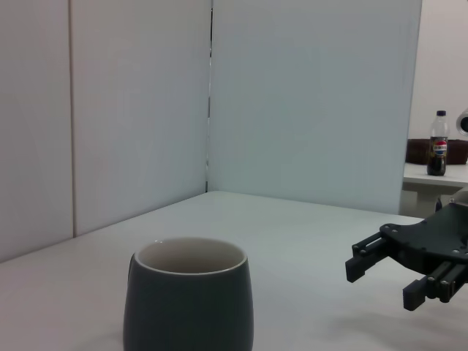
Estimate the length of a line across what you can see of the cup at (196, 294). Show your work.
True span ≈ 8.5 cm
Endpoints: (127, 294), (251, 294)
Span in pixels = 251 - 127 = 124 px
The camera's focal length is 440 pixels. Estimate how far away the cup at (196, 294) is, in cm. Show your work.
Depth = focal length * true span / span in pixels = 440 * 8.5 / 124 = 30.2 cm
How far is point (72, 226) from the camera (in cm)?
62.5
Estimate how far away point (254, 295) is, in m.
0.459
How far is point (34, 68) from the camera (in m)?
0.532
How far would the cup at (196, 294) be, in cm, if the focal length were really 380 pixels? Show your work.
Depth = focal length * true span / span in pixels = 380 * 8.5 / 124 = 26.0 cm
